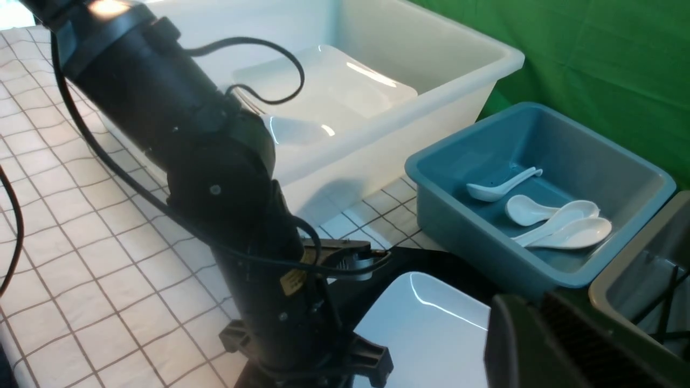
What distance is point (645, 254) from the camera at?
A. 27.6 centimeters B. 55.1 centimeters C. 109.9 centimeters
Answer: B. 55.1 centimeters
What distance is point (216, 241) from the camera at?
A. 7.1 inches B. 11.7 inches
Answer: B. 11.7 inches
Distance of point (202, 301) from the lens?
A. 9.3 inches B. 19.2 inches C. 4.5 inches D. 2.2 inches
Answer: B. 19.2 inches
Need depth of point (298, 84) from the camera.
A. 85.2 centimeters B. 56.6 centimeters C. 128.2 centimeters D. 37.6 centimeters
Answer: A. 85.2 centimeters
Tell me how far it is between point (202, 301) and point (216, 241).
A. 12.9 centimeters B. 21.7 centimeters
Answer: B. 21.7 centimeters
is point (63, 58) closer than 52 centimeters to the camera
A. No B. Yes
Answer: B. Yes
